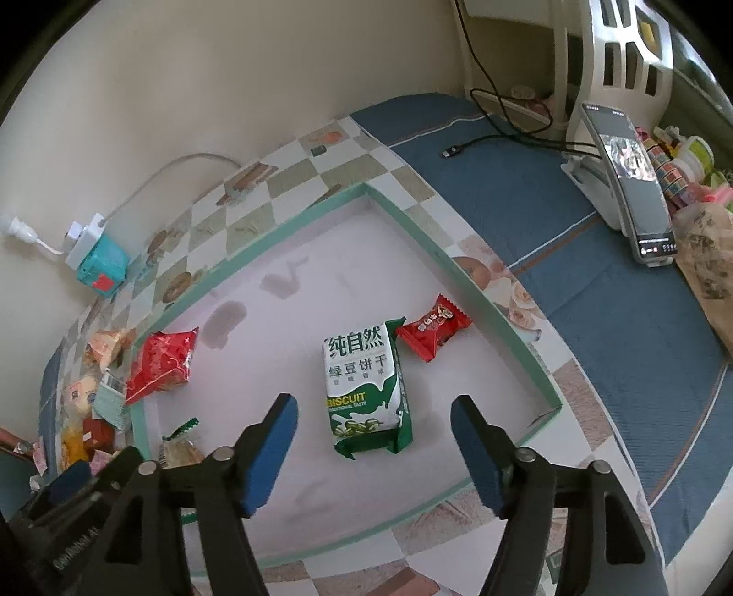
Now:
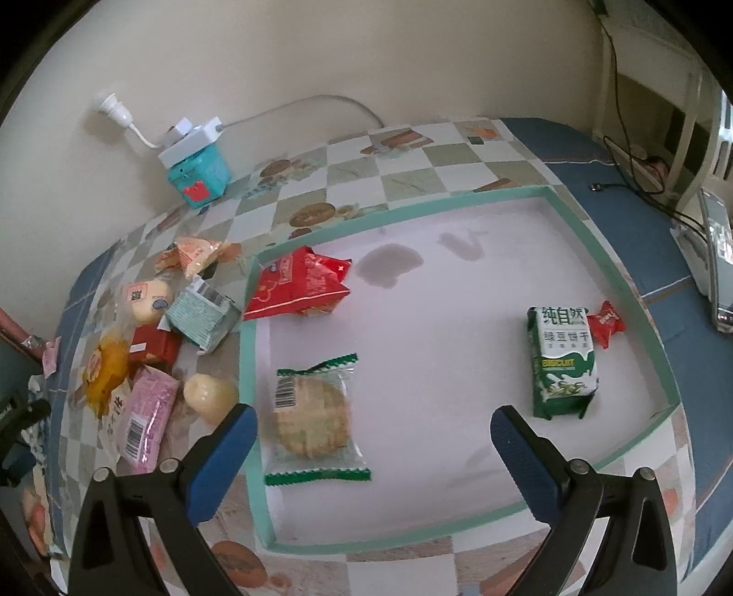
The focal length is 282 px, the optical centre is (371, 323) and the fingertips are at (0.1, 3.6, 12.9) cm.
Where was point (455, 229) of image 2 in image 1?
[277, 268]
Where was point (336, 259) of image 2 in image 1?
[182, 333]
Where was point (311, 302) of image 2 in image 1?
[157, 383]
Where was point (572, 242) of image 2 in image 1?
[402, 234]
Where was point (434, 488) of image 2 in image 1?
[277, 523]
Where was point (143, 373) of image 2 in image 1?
[94, 456]
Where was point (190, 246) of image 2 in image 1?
[98, 343]
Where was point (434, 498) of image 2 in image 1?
[278, 531]
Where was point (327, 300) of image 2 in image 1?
[169, 378]
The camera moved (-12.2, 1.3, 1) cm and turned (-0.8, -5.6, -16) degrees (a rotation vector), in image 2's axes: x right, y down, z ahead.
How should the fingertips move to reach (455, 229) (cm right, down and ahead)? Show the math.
Same point in image 1: (277, 268)
Lens distortion: too large to triangulate
Depth by eye ≈ 23.9 cm
Right of the camera ≈ 7.6 cm
Down from the camera ≈ -8.5 cm
Offset = (right, down, depth) − fingertips = (7.6, -8.5, 23.9) − (0.1, 3.6, 12.9) = (7.5, -12.1, 11.0) cm
Would the fingertips close on that exact spot? no
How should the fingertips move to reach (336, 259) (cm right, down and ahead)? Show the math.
Same point in image 1: (182, 333)
Lens distortion: too large to triangulate
Depth by eye ≈ 22.7 cm
Right of the camera = (x − centre x) × depth ÷ focal length = (336 − 371) × 22.7 ÷ 282 = -2.8 cm
Down from the camera = (y − centre y) × depth ÷ focal length = (259 − 323) × 22.7 ÷ 282 = -5.2 cm
Offset = (right, down, depth) − fingertips = (-2.8, -5.2, 22.7) − (0.1, 3.6, 12.9) = (-2.9, -8.8, 9.8) cm
Would the fingertips close on that exact spot? no
